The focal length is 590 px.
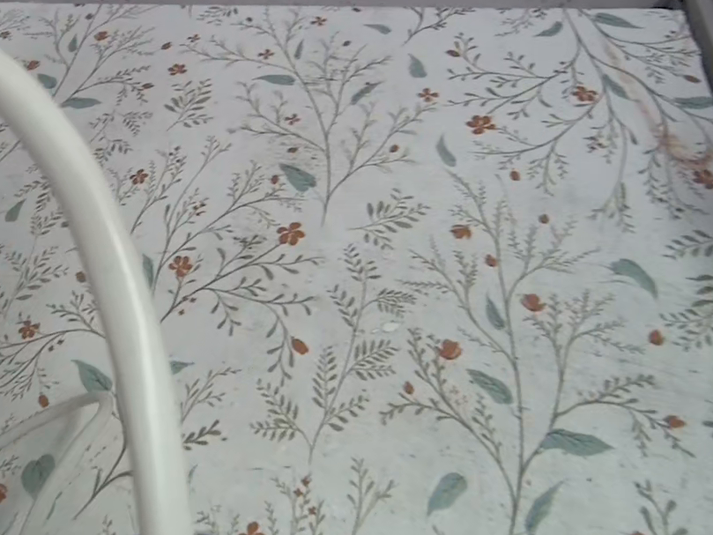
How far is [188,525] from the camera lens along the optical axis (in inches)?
2.72

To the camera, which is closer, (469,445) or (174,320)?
(469,445)

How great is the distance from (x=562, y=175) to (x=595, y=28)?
0.162 m

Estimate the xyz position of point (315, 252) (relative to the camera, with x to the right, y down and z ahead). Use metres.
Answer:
(-0.030, -0.009, 0.388)

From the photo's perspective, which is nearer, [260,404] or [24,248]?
[260,404]

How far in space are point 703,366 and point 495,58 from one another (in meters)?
0.254

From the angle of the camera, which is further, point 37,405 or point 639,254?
point 639,254

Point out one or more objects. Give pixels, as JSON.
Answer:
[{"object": "cord", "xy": [73, 167]}]

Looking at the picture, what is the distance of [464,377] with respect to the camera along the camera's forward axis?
0.347 meters

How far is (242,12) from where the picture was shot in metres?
0.543

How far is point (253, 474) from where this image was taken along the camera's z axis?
30.5 cm

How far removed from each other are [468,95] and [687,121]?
0.443 feet

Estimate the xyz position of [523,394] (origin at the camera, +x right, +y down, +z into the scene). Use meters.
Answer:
(0.079, 0.060, 0.345)

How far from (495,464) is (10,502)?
0.808 ft

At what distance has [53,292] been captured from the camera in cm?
35.8

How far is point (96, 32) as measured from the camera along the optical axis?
524 millimetres

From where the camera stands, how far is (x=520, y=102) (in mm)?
478

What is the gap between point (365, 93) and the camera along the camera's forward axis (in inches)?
18.87
